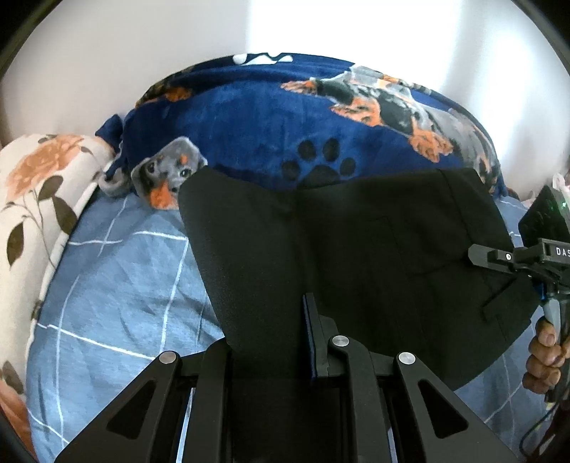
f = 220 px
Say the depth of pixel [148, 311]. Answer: Its depth is about 0.163 metres.
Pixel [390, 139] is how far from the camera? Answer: About 0.215 metres from the camera.
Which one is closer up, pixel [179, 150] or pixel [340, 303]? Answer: Pixel [340, 303] is in front.
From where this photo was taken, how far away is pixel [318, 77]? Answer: About 0.233 metres from the camera.
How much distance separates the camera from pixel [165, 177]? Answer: Somewhere near 0.216 metres.
